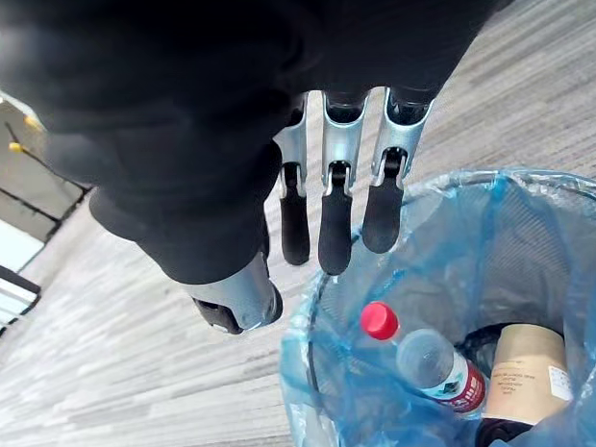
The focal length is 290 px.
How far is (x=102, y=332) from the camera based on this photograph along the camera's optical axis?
117.6 centimetres

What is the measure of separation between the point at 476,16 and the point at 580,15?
0.90 metres

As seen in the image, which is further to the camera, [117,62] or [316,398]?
[316,398]

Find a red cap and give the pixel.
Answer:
(381, 320)

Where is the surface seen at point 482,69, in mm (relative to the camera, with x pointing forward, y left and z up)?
(712, -438, 366)

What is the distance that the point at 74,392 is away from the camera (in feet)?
3.29

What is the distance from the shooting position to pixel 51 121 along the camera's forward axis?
4.5cm

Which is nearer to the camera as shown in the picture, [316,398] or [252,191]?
[252,191]

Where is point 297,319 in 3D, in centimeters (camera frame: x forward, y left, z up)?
(23.9, 0.1, -8.0)

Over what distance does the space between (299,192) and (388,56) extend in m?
0.08

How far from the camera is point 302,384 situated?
0.20 meters

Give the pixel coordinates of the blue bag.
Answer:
(531,240)

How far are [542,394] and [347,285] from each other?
0.20 metres

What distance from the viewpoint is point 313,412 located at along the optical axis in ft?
0.59

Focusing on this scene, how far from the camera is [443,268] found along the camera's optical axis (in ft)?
0.94

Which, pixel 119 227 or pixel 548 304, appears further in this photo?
pixel 548 304

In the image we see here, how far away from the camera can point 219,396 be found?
0.59 meters

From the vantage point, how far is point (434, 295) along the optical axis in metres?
0.31

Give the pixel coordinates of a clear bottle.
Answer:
[430, 361]

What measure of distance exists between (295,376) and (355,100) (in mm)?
181

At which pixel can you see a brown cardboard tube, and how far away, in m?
[531, 375], 0.270 m
